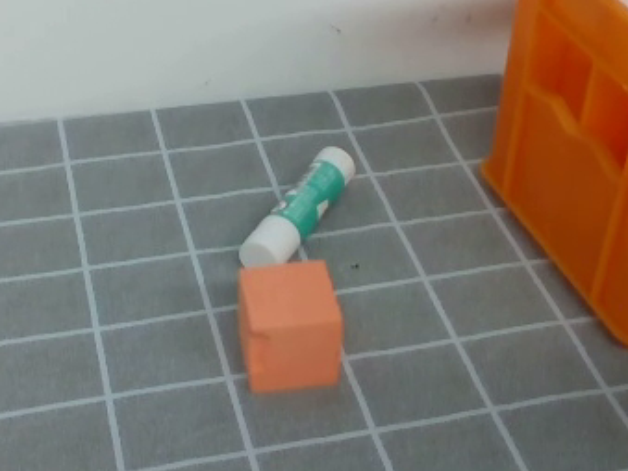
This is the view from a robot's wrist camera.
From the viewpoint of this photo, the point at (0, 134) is 24 inches away.
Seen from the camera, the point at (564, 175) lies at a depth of 20 inches.
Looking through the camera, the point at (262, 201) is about 23 inches away.
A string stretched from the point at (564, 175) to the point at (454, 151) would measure 4 inches.
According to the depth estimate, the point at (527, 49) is 20 inches from the camera.
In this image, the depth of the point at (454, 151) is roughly 24 inches.
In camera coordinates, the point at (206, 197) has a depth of 23 inches.
